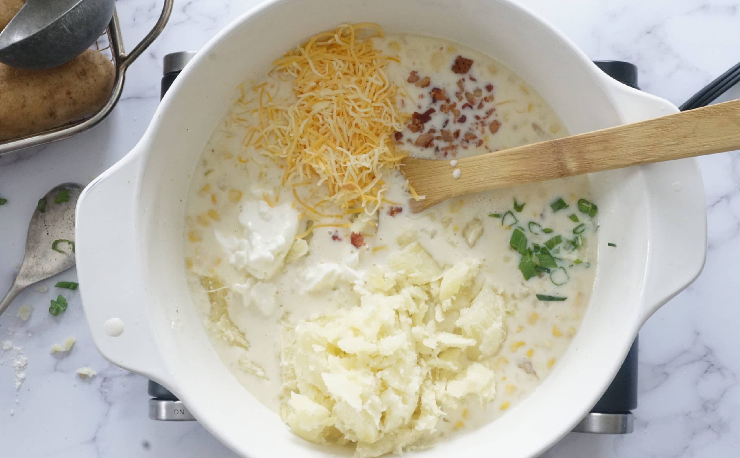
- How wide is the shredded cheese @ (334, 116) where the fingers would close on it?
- 0.094 meters.
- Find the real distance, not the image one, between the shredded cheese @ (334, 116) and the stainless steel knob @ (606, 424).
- 0.240 meters.
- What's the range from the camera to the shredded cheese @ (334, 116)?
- 0.474 meters.
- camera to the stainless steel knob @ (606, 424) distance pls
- 0.457 meters.
